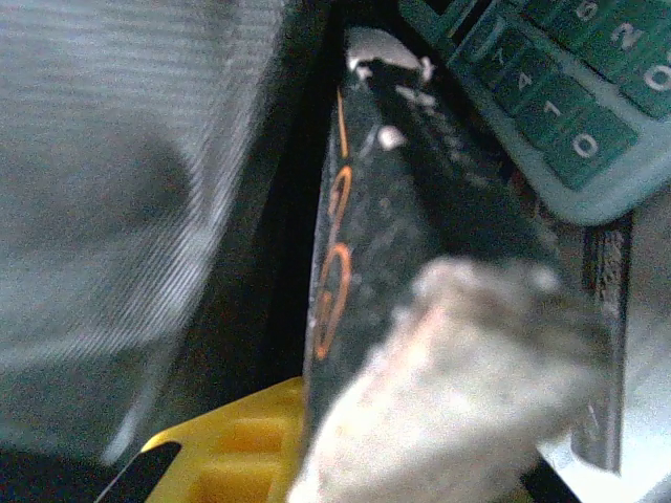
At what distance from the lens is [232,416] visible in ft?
0.237

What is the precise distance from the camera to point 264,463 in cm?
5.9

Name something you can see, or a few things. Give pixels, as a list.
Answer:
- dark book [387,261]

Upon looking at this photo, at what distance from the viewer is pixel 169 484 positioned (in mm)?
54

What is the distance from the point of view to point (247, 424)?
70mm
